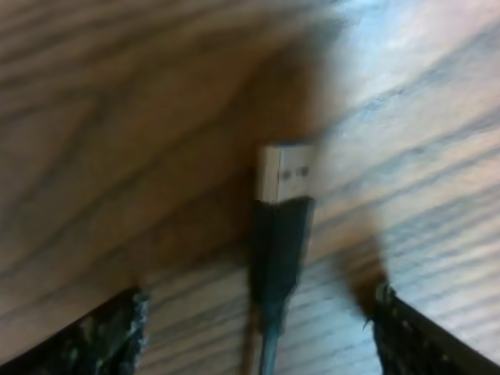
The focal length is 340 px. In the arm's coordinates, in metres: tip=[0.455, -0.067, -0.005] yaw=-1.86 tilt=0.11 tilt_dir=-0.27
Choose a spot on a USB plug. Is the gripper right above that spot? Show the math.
USB plug: at (284, 173)
Spot straight below the gripper: (260, 308)
Gap right in the picture ≈ 0.006 m
Gap up in the picture ≈ 0.039 m
Picture right, in the arm's axes = (cos(yaw), sin(yaw)) = (cos(-1.86), sin(-1.86)) = (-0.285, -0.958)
Picture up, in the arm's axes = (-sin(yaw), cos(yaw)) = (0.958, -0.285)
Move = gap right * picture right + gap up * picture up = 0.006 * (-0.285, -0.958) + 0.039 * (0.958, -0.285) = (0.036, -0.017) m
Goal = tip + move = (0.455, -0.067) + (0.036, -0.017) = (0.491, -0.084) m
Length of the move = sqrt(0.036^2 + (-0.017)^2) = 0.040 m
Lined up (within 0.02 m)? 0.040 >= 0.02, so no
